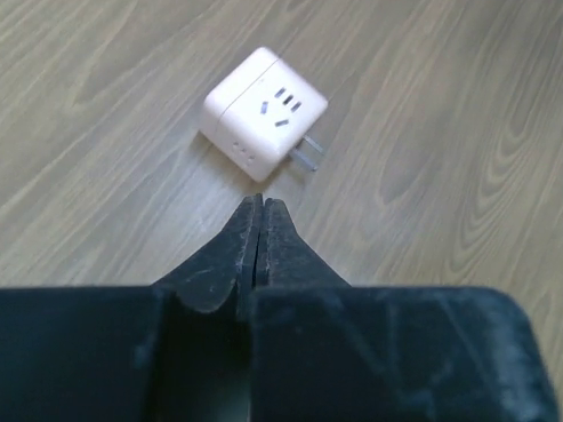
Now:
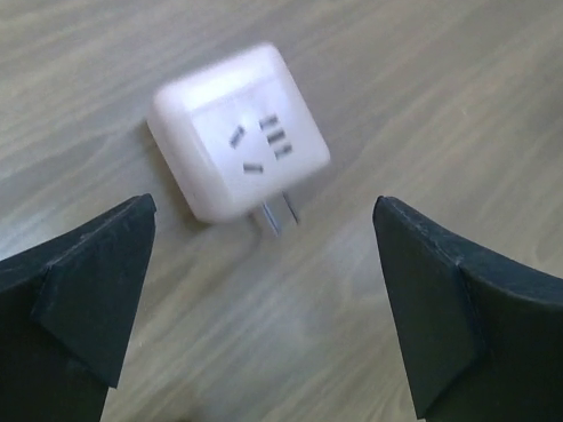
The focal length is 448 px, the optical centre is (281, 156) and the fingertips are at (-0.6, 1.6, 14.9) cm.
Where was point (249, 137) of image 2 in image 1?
[271, 105]
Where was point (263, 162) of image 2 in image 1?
[286, 119]
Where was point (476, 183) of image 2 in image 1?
[444, 97]
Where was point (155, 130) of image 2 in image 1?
[210, 131]
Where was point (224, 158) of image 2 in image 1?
[261, 124]
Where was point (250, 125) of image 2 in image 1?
[269, 98]
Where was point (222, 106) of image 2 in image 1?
[247, 92]
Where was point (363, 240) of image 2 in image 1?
[377, 162]
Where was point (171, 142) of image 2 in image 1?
[226, 128]
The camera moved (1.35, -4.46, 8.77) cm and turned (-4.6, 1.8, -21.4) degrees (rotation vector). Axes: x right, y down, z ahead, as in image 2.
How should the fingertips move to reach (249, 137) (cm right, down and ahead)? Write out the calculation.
In image 1: (271, 105)
Lens distortion: small
Corrected for the turn = (271, 105) rotated by (4.6, -1.8, 21.4) degrees = (283, 66)
Disparity in y = 66 - 137 = -71 px
Pixels from centre = 66 - 156 = -90 px
Depth = (focal length * move down - pixels from centre * move ahead) / disparity = (448 * (-4.46) - (-90) * 8.77) / (-71) = (-1998.08 - (-789.3)) / (-71) = -1208.78 / (-71) = 17.0 cm
Right of the camera = (x - centre x) * depth / focal length = (249 - 281) * 17.0 / 448 = -1.2 cm
Down from the camera = (y - centre y) * depth / focal length = (137 - 156) * 17.0 / 448 = -0.7 cm
From the fingertips = (right, down, depth) - fingertips = (-1.2, -0.7, 17.0) - (-0.6, 1.6, 14.9) = (-0.6, -2.3, 2.1) cm
Is that point where the fingertips would close? no
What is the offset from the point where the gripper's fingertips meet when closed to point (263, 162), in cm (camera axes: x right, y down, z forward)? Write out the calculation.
In image 1: (286, 119)
Lens distortion: small
Corrected for the turn = (286, 119) rotated by (4.6, -1.8, 21.4) degrees = (292, 85)
Disparity in y = 85 - 162 = -77 px
Pixels from centre = 85 - 156 = -71 px
Depth = (focal length * move down - pixels from centre * move ahead) / disparity = (448 * (-4.46) - (-71) * 8.77) / (-77) = (-1998.08 - (-622.67)) / (-77) = -1375.41 / (-77) = 17.9 cm
Right of the camera = (x - centre x) * depth / focal length = (263 - 281) * 17.9 / 448 = -0.7 cm
Down from the camera = (y - centre y) * depth / focal length = (162 - 156) * 17.9 / 448 = 0.2 cm
From the fingertips = (right, down, depth) - fingertips = (-0.7, 0.2, 17.9) - (-0.6, 1.6, 14.9) = (-0.1, -1.4, 3.0) cm
Is that point where the fingertips would close? no
